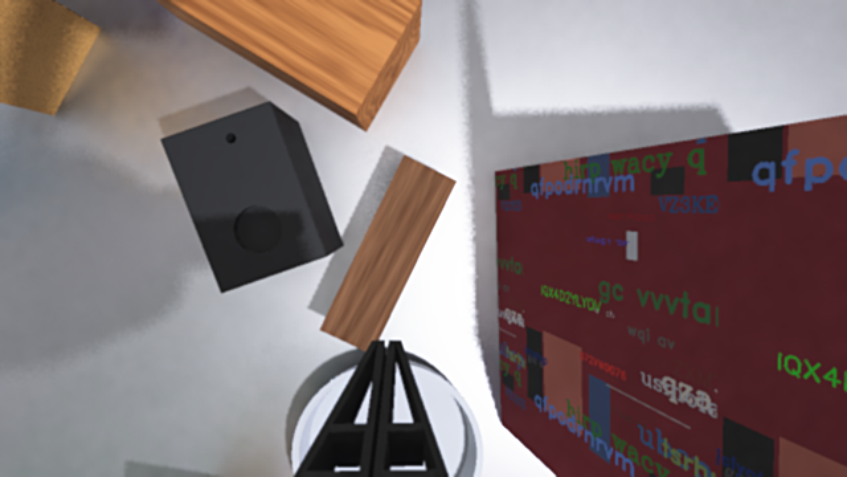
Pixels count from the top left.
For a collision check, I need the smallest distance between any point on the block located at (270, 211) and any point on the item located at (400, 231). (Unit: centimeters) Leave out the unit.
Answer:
1
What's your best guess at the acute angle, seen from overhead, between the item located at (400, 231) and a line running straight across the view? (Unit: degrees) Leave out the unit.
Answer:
64
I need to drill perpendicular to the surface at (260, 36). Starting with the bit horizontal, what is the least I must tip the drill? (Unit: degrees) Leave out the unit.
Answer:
90
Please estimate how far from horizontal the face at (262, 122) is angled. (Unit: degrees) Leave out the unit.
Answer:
0
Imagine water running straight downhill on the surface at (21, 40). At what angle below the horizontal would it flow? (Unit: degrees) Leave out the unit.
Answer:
90
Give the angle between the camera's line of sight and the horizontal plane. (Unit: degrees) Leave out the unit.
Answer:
85
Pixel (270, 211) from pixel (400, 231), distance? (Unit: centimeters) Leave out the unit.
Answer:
6
